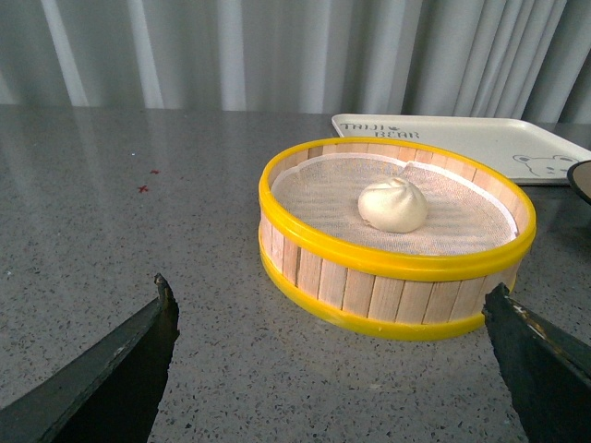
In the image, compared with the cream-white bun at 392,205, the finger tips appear lower.
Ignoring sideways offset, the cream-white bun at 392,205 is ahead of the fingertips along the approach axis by 18.5 centimeters.
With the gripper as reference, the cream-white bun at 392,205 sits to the right.
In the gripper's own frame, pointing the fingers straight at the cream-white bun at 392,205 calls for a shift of 6.9 centimeters right and 6.2 centimeters down.
